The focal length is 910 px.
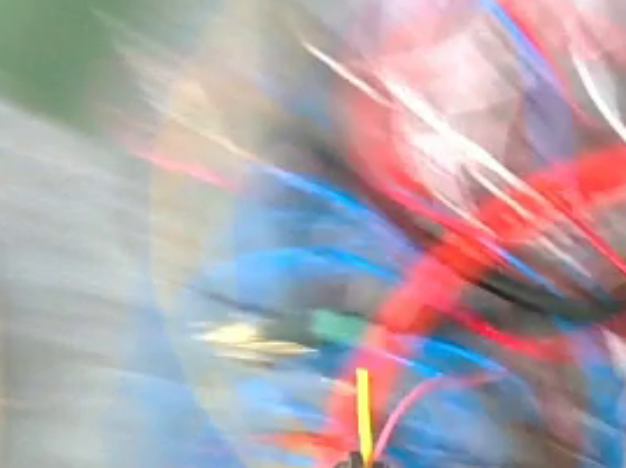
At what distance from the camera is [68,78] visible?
36.9 centimetres

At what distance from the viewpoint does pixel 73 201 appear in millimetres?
350

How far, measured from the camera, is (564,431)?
0.24m

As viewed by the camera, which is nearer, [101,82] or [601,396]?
[601,396]

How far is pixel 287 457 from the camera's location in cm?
28.1

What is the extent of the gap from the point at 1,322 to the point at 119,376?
2.27 inches

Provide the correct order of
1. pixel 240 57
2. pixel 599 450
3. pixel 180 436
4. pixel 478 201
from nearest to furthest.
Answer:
pixel 599 450
pixel 478 201
pixel 180 436
pixel 240 57

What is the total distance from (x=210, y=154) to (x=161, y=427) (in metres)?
0.10

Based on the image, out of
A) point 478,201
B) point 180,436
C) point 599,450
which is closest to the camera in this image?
point 599,450

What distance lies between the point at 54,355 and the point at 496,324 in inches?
6.44

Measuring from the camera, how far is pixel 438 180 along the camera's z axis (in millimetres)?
285

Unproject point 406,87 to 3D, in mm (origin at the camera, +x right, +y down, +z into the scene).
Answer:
(31, -47, 306)

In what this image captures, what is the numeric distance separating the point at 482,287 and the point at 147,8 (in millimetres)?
182

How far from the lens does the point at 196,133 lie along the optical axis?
33.9cm

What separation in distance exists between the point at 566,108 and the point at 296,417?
127 millimetres

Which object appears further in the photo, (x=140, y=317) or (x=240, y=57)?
(x=240, y=57)

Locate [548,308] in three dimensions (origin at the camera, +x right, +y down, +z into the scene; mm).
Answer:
(65, 21, 248)

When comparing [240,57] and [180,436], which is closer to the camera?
[180,436]

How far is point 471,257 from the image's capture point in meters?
0.27

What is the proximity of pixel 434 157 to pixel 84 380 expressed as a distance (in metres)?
0.14

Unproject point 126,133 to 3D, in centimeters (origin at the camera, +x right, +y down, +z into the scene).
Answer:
(-6.8, -3.6, 35.1)

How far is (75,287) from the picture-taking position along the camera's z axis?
33.7 centimetres

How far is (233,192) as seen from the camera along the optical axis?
324 millimetres
